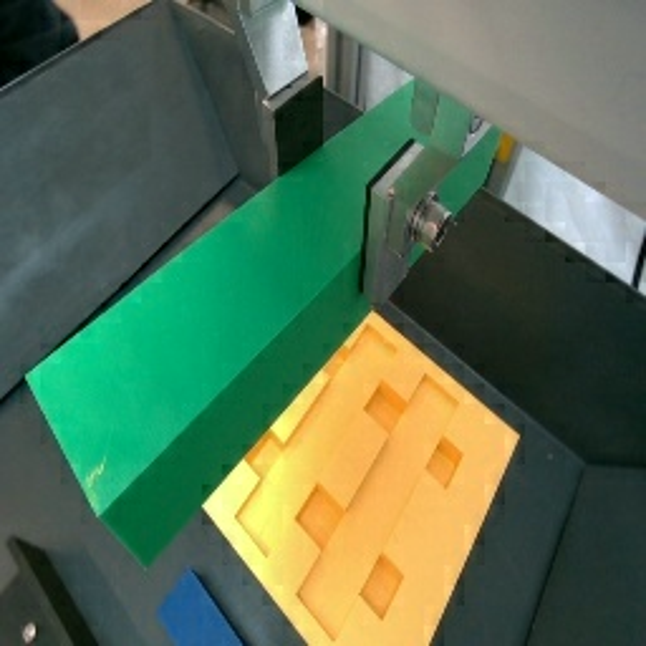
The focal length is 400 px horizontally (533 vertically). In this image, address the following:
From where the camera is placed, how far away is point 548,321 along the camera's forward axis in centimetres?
37.7

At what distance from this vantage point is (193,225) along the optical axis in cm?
56.4

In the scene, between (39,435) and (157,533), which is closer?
(157,533)

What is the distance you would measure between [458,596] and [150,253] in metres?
0.47

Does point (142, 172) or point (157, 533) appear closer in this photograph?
point (157, 533)

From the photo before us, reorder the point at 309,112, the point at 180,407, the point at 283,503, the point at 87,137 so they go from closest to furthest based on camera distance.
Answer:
the point at 180,407 < the point at 309,112 < the point at 283,503 < the point at 87,137

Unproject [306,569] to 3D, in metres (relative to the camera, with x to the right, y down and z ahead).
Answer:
(-0.008, 0.155, 0.329)

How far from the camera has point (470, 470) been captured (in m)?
0.36

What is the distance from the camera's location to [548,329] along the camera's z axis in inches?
14.98

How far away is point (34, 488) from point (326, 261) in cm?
44.0

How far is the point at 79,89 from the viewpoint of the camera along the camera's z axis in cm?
48.8

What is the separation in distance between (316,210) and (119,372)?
69 millimetres

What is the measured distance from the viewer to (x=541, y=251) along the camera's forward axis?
35.5cm

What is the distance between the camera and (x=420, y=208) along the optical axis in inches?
4.11

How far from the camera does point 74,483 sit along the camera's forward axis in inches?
16.15

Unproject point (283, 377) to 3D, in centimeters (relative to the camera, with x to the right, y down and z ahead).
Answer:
(-1.0, 1.2, 11.8)

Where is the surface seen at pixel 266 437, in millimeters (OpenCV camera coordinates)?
(-50, 87, 395)

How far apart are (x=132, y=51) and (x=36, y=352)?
1.027 ft

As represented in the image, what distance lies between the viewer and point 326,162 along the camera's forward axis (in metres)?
0.14

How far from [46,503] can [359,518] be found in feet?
1.05

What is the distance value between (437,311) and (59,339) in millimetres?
458

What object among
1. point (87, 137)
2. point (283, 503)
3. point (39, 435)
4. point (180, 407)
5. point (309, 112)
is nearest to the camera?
point (180, 407)

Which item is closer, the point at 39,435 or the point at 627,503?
the point at 627,503
